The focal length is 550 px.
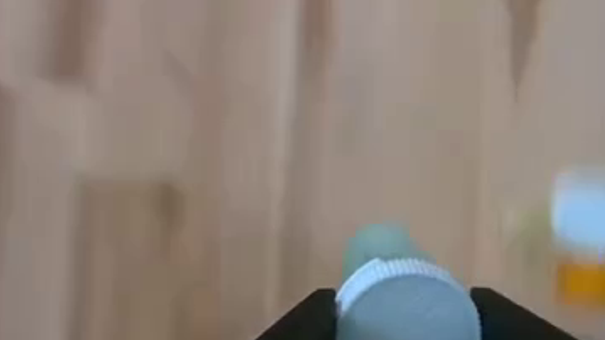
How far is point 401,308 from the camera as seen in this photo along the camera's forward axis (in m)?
0.090

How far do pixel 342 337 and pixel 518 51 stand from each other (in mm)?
225

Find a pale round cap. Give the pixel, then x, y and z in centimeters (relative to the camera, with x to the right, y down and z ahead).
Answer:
(405, 334), at (1.8, 2.8, 9.0)

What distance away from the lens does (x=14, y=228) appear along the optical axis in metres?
0.250

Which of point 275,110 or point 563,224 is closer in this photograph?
point 563,224

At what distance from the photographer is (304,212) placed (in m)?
0.255

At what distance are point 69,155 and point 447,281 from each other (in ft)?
0.694

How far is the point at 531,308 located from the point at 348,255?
94 millimetres

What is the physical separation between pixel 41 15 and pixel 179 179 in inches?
3.82

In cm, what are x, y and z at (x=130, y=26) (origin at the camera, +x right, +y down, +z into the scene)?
(-7.8, -6.6, 26.7)

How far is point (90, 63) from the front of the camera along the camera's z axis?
264 millimetres

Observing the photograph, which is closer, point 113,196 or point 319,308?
point 319,308

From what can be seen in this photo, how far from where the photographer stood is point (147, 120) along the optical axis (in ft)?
0.853

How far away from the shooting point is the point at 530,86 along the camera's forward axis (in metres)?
0.268

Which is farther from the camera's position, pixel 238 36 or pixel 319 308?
pixel 238 36

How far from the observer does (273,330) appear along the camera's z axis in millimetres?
83

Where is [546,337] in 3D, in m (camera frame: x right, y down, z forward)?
(0.037, 0.025, 0.076)

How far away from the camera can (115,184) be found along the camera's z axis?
0.255 meters
